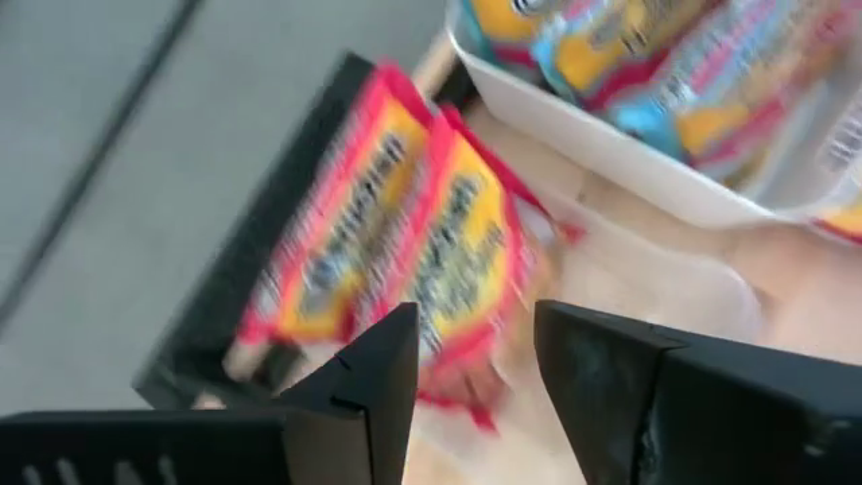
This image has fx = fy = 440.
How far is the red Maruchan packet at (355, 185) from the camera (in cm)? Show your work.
Actual size ≈ 13.3 cm
Opposite edges: (291, 341), (402, 75)
Size in the image = √((402 - 291)² + (341 - 75)²) = 288 px
Depth = focal length · actual size / size in the image = 440 · 13.3 / 288 = 20.3 cm
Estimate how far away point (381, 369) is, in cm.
6.9
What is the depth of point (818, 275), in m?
0.241
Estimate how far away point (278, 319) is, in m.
0.189
